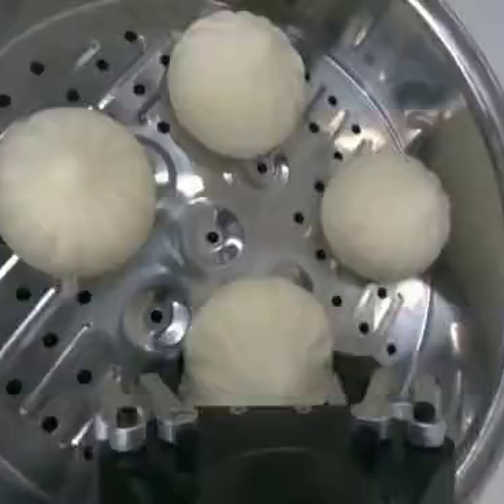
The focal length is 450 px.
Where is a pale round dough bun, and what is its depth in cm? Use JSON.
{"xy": [237, 69], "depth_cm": 20.7}
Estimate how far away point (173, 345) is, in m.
0.223
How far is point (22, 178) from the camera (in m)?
0.174
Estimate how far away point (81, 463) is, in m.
0.201
